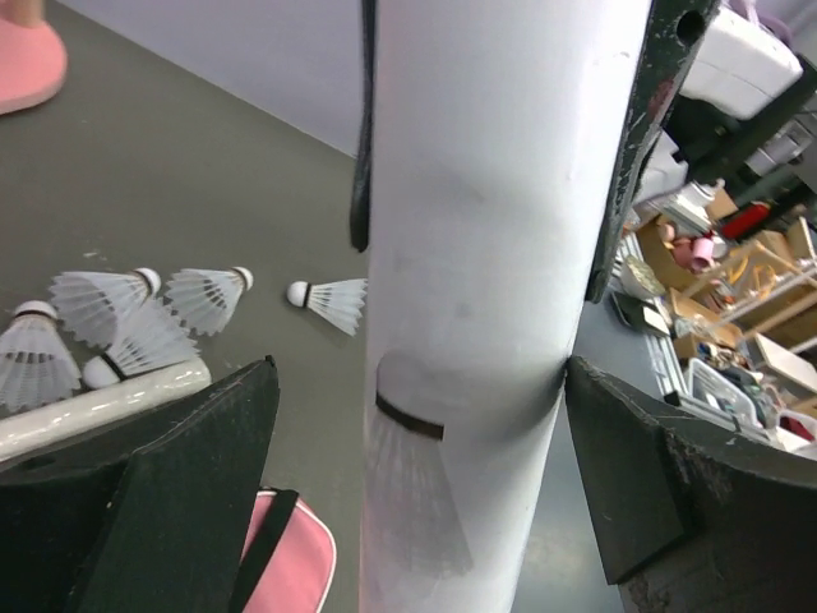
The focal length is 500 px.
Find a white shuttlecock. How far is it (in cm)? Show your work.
Position in the image: (92, 300)
Endpoints: (104, 272), (107, 345)
Apparent size = √((107 − 104)² + (345 − 272)²) = 73 px
Real size ≈ 5.8 cm
Distance = focal length × real size / apparent size = 500 × 5.8 / 73 = 39.7 cm
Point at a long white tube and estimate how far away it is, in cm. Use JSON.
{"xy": [501, 96], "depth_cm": 10.6}
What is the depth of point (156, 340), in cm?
40.9
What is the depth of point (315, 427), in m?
0.474
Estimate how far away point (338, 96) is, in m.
0.713
